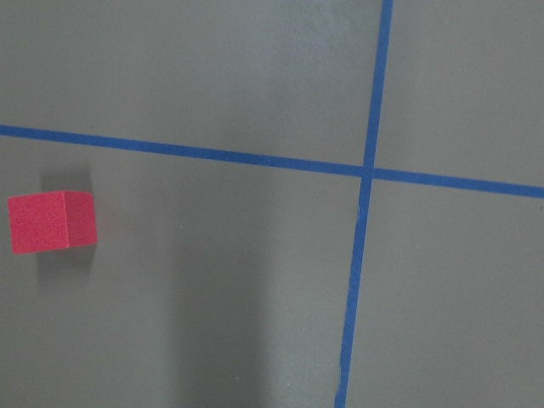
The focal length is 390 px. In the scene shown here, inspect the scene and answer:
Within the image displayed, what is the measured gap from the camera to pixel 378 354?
1.209ft

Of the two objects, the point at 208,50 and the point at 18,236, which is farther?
the point at 208,50

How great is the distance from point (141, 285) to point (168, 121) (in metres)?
0.160

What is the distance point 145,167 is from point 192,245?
0.089 meters

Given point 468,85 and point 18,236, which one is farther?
point 468,85

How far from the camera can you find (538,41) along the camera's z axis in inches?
14.27

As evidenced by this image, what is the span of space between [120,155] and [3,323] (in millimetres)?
203

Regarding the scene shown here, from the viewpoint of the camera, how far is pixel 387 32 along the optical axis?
1.213 ft

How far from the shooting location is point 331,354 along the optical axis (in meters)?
0.370

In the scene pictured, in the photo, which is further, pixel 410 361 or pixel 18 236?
pixel 410 361

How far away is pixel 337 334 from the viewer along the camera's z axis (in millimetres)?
370

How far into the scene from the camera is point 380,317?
369mm

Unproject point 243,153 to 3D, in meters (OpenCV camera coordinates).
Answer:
(-0.027, -0.047, 0.376)

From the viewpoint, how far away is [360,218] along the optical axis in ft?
1.214

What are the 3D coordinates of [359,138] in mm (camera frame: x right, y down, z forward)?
(82, -61, 371)

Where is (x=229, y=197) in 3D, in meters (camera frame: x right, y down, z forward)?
(-0.041, -0.005, 0.376)

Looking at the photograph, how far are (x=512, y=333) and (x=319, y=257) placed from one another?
19.1 centimetres

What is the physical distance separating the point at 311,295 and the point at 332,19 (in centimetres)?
26.3

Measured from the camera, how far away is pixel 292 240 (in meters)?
0.373

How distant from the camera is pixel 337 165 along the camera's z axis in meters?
0.371

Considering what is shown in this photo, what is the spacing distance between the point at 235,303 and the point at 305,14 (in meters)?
0.283
